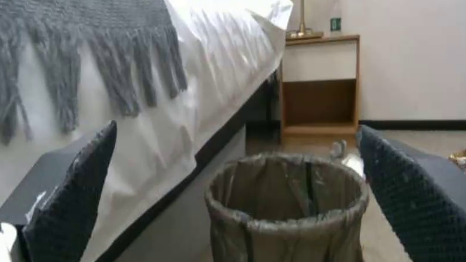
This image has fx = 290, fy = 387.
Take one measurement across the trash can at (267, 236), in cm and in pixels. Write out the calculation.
True span ≈ 20.0 cm
Edges: (211, 236), (359, 236)
Span in the image = 359 - 211 = 148 px
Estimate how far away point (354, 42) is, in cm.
133.6
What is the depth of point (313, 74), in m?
1.43
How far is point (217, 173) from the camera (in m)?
0.51
